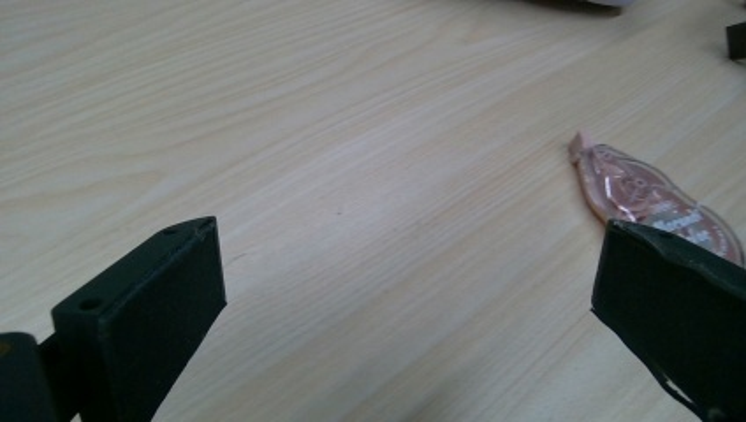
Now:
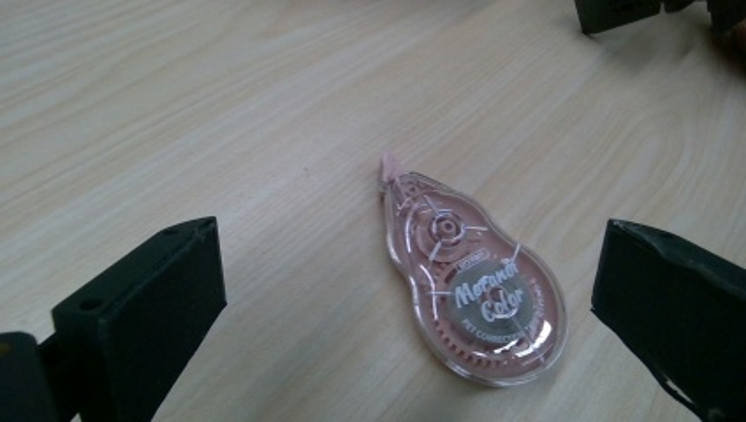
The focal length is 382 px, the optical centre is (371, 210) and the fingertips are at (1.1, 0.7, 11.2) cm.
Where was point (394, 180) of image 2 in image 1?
[591, 148]
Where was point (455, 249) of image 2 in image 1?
[643, 201]
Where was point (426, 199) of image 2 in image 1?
[618, 164]
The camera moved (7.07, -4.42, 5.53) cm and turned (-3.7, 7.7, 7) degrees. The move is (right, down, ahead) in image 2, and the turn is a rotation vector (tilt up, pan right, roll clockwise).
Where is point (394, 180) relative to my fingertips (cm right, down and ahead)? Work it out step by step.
Match in image 1: (591, 148)
Lens distortion: small
Without the rotation = (591, 148) rotated by (3.7, -7.7, -7) degrees = (520, 105)
Disparity in x = 520 - 394 = 126 px
Pixels from centre = 520 - 371 = 149 px
Depth = (focal length × move right - pixels from centre × move ahead) / disparity = (382 × 7.07 - 149 × 5.53) / 126 = (2700.74 - 823.97) / 126 = 1876.77 / 126 = 14.9 cm
Right of the camera = (x - centre x) × depth / focal length = (394 - 371) × 14.9 / 382 = 0.9 cm
Down from the camera = (y - centre y) × depth / focal length = (180 - 210) × 14.9 / 382 = -1.2 cm
Offset = (right, down, depth) - fingertips = (0.9, -1.2, 14.9) - (1.1, 0.7, 11.2) = (-0.2, -1.9, 3.7) cm
Is that point where the fingertips would close? no
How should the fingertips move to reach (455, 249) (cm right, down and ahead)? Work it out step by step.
Match in image 1: (643, 201)
Lens distortion: small
Without the rotation = (643, 201) rotated by (3.7, -7.7, -7) degrees = (569, 150)
Disparity in x = 569 - 455 = 114 px
Pixels from centre = 569 - 371 = 198 px
Depth = (focal length × move right - pixels from centre × move ahead) / disparity = (382 × 7.07 - 198 × 5.53) / 114 = (2700.74 - 1094.94) / 114 = 1605.8 / 114 = 14.1 cm
Right of the camera = (x - centre x) × depth / focal length = (455 - 371) × 14.1 / 382 = 3.1 cm
Down from the camera = (y - centre y) × depth / focal length = (249 - 210) × 14.1 / 382 = 1.4 cm
Offset = (right, down, depth) - fingertips = (3.1, 1.4, 14.1) - (1.1, 0.7, 11.2) = (2.0, 0.7, 2.9) cm
Is that point where the fingertips would close? no
